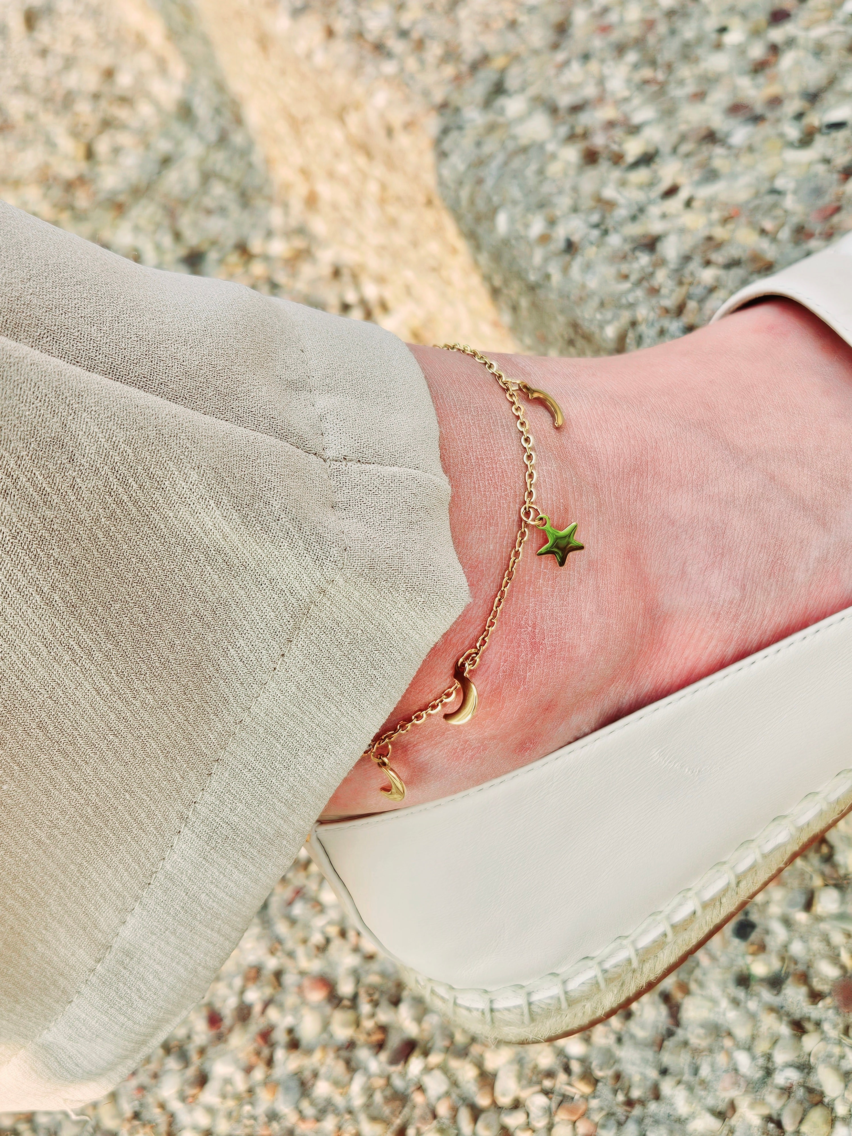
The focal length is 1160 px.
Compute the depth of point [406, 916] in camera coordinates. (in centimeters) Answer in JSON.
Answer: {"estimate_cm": 24}
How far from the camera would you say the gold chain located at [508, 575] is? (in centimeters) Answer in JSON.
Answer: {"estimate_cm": 22}
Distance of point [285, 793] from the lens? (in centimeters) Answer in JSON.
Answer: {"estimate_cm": 19}
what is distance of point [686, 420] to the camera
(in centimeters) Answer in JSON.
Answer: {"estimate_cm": 25}
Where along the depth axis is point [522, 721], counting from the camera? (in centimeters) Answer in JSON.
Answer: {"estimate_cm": 22}
